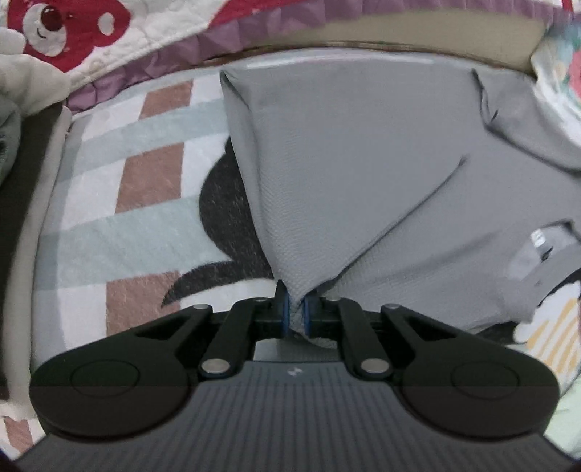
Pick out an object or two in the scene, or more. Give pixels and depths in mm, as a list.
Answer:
- checked blanket (127, 203): 212 mm
- grey shirt (363, 163): 215 mm

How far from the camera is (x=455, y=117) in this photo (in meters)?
0.249

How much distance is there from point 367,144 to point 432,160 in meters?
0.064

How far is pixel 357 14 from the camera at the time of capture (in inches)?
11.61

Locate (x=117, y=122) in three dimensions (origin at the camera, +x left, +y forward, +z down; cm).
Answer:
(22.4, 27.3, -13.1)

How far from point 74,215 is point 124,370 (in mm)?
242

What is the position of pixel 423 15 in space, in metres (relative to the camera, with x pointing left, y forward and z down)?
(-0.207, 0.296, -0.335)

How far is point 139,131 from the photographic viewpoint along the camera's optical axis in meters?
0.259

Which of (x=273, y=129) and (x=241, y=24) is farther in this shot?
(x=241, y=24)

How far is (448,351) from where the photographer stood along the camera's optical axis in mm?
61

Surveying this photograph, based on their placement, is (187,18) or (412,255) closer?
(412,255)

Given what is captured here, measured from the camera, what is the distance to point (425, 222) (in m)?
0.196

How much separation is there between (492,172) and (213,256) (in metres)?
0.274

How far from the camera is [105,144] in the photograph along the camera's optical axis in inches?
10.01

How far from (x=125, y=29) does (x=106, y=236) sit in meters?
0.304

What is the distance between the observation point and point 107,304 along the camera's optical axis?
0.168m

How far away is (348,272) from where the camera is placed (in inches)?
6.98

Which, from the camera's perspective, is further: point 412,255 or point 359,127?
point 359,127
